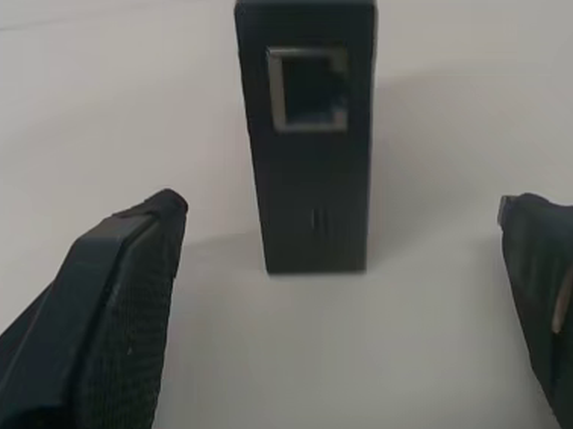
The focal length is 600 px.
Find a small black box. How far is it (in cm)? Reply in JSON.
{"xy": [306, 78], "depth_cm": 8.7}
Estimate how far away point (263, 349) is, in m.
0.102
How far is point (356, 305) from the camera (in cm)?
10.7
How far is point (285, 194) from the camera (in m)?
0.098
